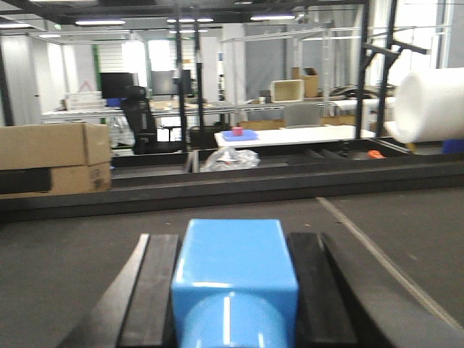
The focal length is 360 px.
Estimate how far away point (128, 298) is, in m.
0.086
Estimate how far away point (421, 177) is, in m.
1.224
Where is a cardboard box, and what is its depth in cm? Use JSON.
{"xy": [47, 159], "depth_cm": 107.8}
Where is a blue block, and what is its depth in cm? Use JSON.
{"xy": [235, 286], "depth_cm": 8.1}
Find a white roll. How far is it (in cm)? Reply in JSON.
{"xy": [429, 103], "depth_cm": 141.4}
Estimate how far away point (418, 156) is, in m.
1.349
